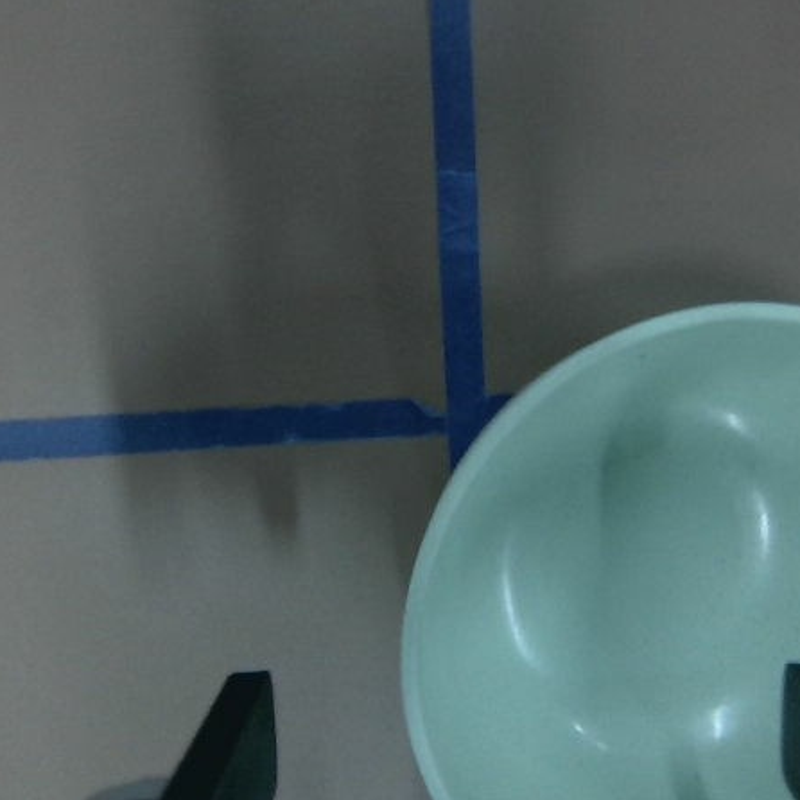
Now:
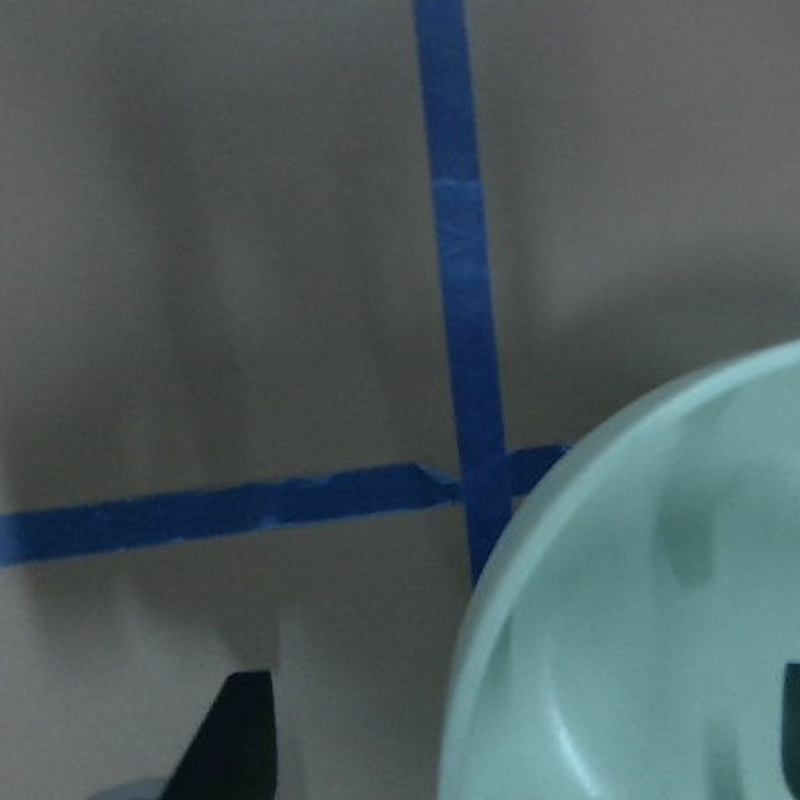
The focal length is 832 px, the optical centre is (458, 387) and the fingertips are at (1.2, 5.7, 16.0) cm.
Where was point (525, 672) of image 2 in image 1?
[486, 576]
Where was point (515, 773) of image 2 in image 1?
[476, 661]
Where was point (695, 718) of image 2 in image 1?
[626, 625]
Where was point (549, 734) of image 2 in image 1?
[506, 628]
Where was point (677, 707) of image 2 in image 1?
[612, 614]
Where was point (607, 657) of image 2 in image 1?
[556, 566]
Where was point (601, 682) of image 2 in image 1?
[551, 587]
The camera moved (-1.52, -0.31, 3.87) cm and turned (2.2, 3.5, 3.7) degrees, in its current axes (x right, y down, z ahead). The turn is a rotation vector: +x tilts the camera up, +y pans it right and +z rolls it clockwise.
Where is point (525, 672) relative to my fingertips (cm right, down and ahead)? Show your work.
Same point in image 1: (486, 576)
Lens distortion: small
Without the rotation = (486, 576) rotated by (-2.2, -3.5, -3.7) degrees = (448, 609)
Disparity in x = 448 − 525 = -77 px
Pixels from centre = 448 − 458 = -10 px
Depth = (focal length × move right − pixels from centre × move ahead) ÷ disparity = (832 × (-1.52) − (-10) × 3.87) ÷ (-77) = (-1264.64 − (-38.7)) ÷ (-77) = -1225.94 ÷ (-77) = 15.9 cm
Right of the camera = (x − centre x) × depth ÷ focal length = (525 − 458) × 15.9 ÷ 832 = 1.3 cm
Down from the camera = (y − centre y) × depth ÷ focal length = (672 − 387) × 15.9 ÷ 832 = 5.4 cm
From the fingertips = (right, down, depth) − fingertips = (1.3, 5.4, 15.9) − (1.2, 5.7, 16.0) = (0.1, -0.3, -0.1) cm
If I closed now, would that point be between the fingertips? yes
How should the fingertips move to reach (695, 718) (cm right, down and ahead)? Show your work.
Same point in image 1: (626, 625)
Lens distortion: small
Without the rotation = (626, 625) rotated by (-2.2, -3.5, -3.7) degrees = (591, 647)
Disparity in x = 591 − 695 = -104 px
Pixels from centre = 591 − 458 = 133 px
Depth = (focal length × move right − pixels from centre × move ahead) ÷ disparity = (832 × (-1.52) − 133 × 3.87) ÷ (-104) = (-1264.64 − 514.71) ÷ (-104) = -1779.35 ÷ (-104) = 17.1 cm
Right of the camera = (x − centre x) × depth ÷ focal length = (695 − 458) × 17.1 ÷ 832 = 4.9 cm
Down from the camera = (y − centre y) × depth ÷ focal length = (718 − 387) × 17.1 ÷ 832 = 6.8 cm
From the fingertips = (right, down, depth) − fingertips = (4.9, 6.8, 17.1) − (1.2, 5.7, 16.0) = (3.7, 1.1, 1.1) cm
If I closed now, would that point be between the fingertips? maybe
